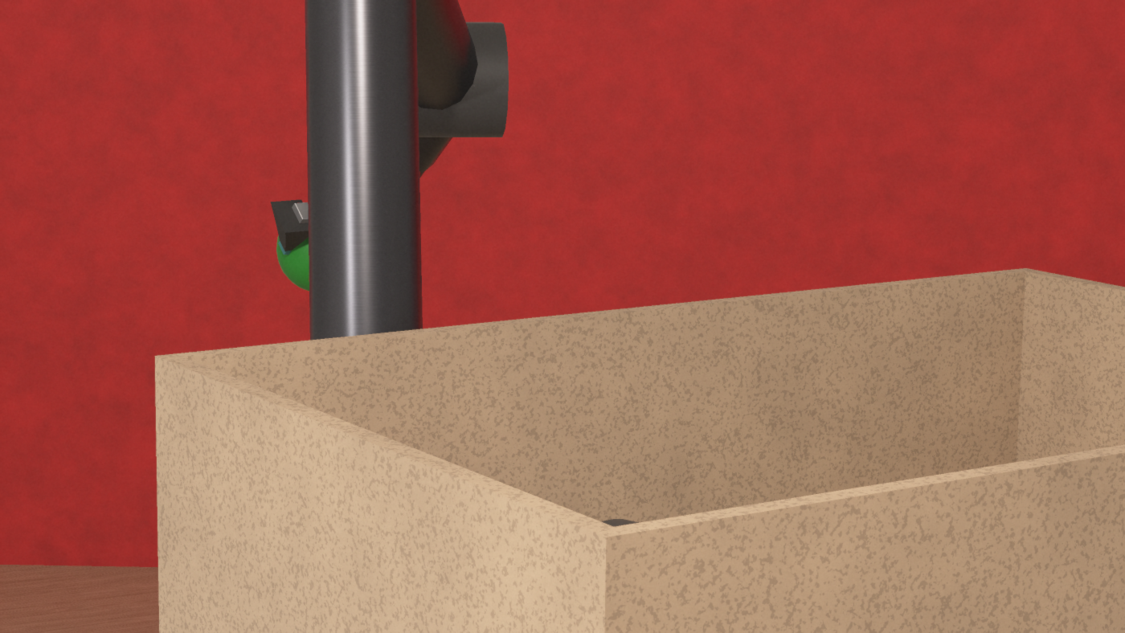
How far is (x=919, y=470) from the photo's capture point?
1491 mm

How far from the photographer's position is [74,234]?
4.327 metres

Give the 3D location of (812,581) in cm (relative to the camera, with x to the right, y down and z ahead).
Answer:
(9.7, 10.3, 93.4)

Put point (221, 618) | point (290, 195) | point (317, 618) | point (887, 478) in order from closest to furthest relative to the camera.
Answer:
point (317, 618), point (221, 618), point (887, 478), point (290, 195)

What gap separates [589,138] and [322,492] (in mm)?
3252

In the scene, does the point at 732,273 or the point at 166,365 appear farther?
the point at 732,273

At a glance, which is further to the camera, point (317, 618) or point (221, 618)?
point (221, 618)

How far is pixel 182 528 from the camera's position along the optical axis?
1192 millimetres

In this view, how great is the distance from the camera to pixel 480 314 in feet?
14.249

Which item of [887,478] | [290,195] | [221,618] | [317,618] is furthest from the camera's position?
[290,195]

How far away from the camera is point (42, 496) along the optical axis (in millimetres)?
4412

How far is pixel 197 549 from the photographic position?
1180mm

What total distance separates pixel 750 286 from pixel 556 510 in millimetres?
3436

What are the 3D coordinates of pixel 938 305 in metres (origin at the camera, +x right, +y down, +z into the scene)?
(0.232, -0.007, 1.478)

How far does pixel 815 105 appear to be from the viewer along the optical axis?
4270 millimetres

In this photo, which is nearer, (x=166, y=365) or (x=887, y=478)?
(x=166, y=365)

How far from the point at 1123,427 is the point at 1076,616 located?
0.457m

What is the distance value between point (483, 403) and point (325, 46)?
0.226m

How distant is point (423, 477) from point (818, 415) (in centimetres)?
50.0

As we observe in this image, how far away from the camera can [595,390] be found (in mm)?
1344

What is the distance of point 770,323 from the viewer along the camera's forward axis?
4.615ft

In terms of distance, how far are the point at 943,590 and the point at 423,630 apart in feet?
0.705

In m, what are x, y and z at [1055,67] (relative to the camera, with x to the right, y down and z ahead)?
(0.875, -0.441, 4.253)
